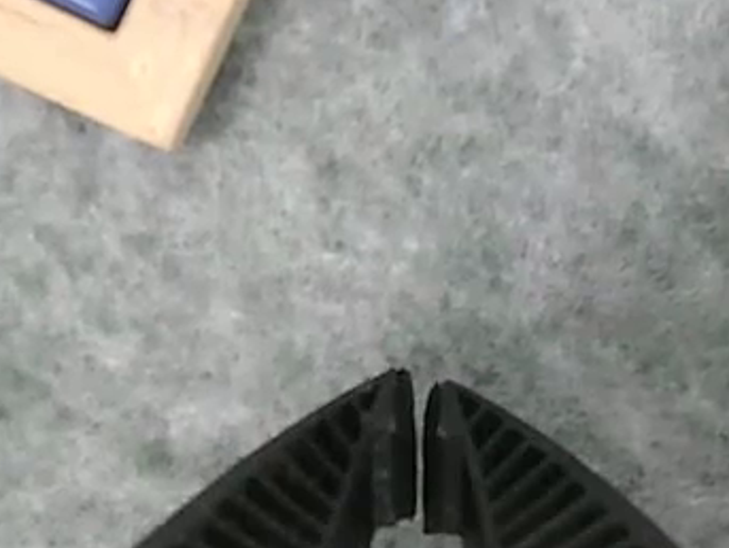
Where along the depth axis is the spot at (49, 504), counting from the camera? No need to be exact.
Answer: 13 cm.
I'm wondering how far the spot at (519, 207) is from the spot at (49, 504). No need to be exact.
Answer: 7 cm.
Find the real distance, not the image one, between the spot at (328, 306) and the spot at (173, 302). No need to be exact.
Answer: 2 cm.
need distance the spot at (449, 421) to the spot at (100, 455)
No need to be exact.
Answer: 5 cm.
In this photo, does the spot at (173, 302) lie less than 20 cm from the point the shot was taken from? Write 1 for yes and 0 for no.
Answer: 1
